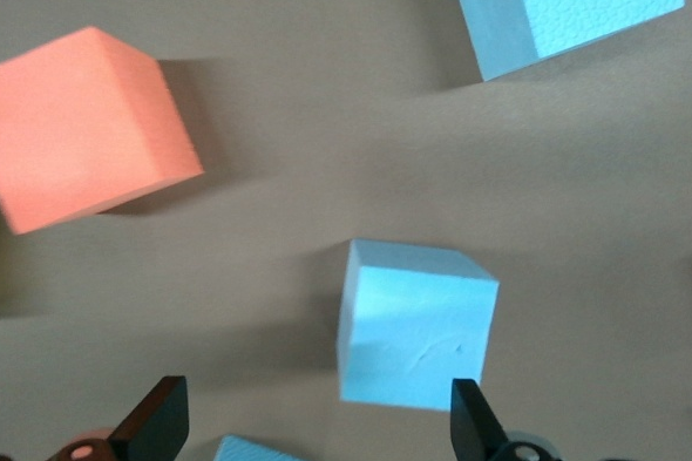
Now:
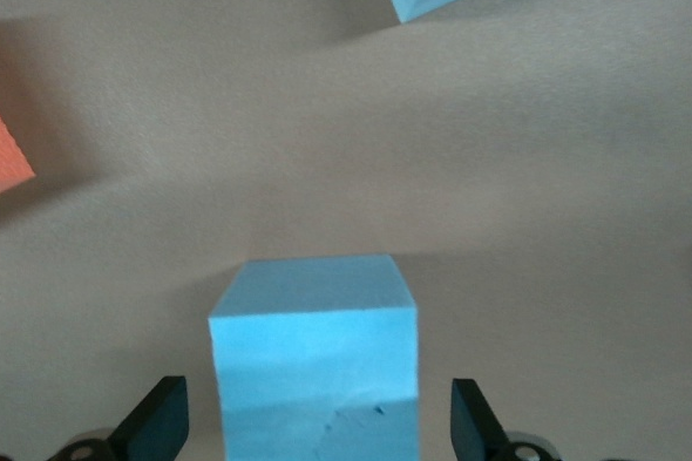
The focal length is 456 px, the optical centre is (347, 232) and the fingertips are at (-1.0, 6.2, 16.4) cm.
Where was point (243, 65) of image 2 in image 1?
[365, 102]
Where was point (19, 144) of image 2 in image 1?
[195, 149]
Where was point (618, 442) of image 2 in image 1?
[621, 406]
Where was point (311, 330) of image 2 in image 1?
[427, 286]
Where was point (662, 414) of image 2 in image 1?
[656, 386]
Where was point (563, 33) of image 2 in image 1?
[597, 96]
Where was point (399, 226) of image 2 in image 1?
[468, 228]
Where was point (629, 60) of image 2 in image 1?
[643, 118]
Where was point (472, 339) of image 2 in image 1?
[515, 318]
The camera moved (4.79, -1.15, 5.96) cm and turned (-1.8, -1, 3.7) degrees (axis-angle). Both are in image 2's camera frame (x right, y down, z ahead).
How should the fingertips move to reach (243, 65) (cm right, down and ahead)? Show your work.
Same point in image 1: (365, 102)
Lens distortion: small
Without the rotation = (365, 102) rotated by (1.8, 1, -3.7) degrees = (364, 85)
Shift in x = 364 - 243 = 121 px
Pixels from centre = 364 - 347 = 17 px
Depth = (focal length · move right - pixels from centre · move ahead) / shift = (456 · 4.79 - 17 · 5.96) / 121 = (2184.24 - 101.32) / 121 = 2082.92 / 121 = 17.2 cm
Right of the camera = (x - centre x) · depth / focal length = (243 - 347) · 17.2 / 456 = -3.9 cm
Down from the camera = (y - centre y) · depth / focal length = (65 - 232) · 17.2 / 456 = -6.3 cm
Offset = (right, down, depth) - fingertips = (-3.9, -6.3, 17.2) - (-1.0, 6.2, 16.4) = (-2.9, -12.5, 0.8) cm
Between the fingers? no
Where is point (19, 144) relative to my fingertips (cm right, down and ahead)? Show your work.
Same point in image 1: (195, 149)
Lens distortion: small
Without the rotation = (195, 149) rotated by (1.8, 1, -3.7) degrees = (197, 144)
Shift in x = 197 - 19 = 178 px
Pixels from centre = 197 - 347 = -150 px
Depth = (focal length · move right - pixels from centre · move ahead) / shift = (456 · 4.79 - (-150) · 5.96) / 178 = (2184.24 - (-894)) / 178 = 3078.24 / 178 = 17.3 cm
Right of the camera = (x - centre x) · depth / focal length = (19 - 347) · 17.3 / 456 = -12.4 cm
Down from the camera = (y - centre y) · depth / focal length = (144 - 232) · 17.3 / 456 = -3.3 cm
Offset = (right, down, depth) - fingertips = (-12.4, -3.3, 17.3) - (-1.0, 6.2, 16.4) = (-11.4, -9.5, 0.9) cm
Between the fingers? no
